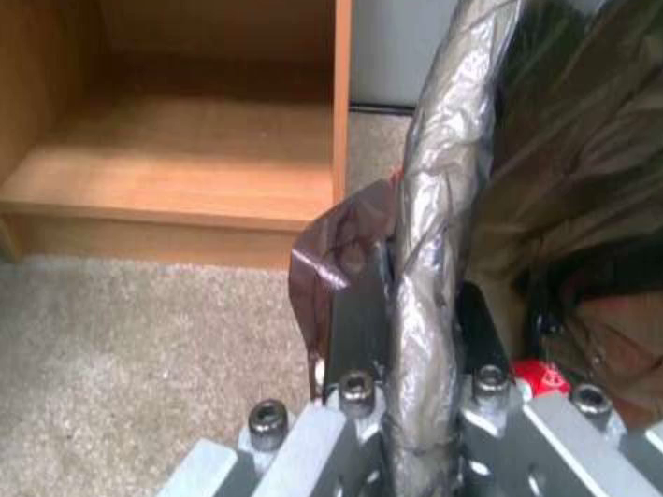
Prompt: The point at (53, 101) or the point at (44, 203), farther from camera?
Response: The point at (53, 101).

Prompt: Could you estimate how far the point at (191, 171) is from the camera?
Response: 55.1cm.

Prompt: From the camera, how far is the point at (156, 228)?
Response: 52.6cm.

Prompt: does the camera sit more than 100cm from the point at (133, 181)
True or false?
Response: False.

